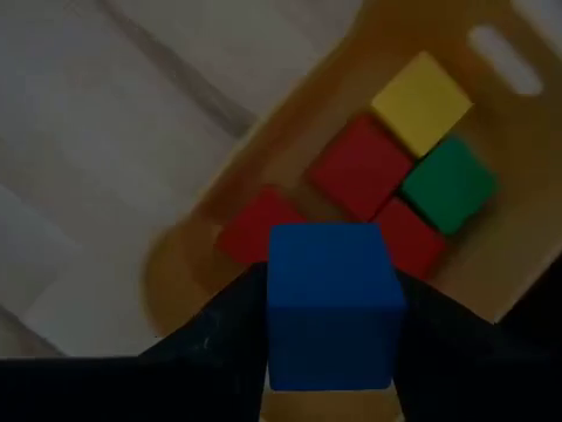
<question>i need the depth for the blue cube at column 336, row 276
[cm] Roughly is fine. Tell me briefly.</question>
<answer>Estimated at 9 cm.</answer>
<question>The yellow bin at column 547, row 152 is how far from the camera? [cm] Roughly is fine. Tell me briefly.</question>
<answer>About 14 cm.</answer>
<question>Check whether point column 76, row 332 lies at a greater depth than point column 471, row 121.</question>
<answer>Yes</answer>
<question>Find which of point column 474, row 324 and point column 94, row 55 lies farther from the camera. Answer in a sentence.</question>
<answer>Point column 94, row 55 is more distant.</answer>
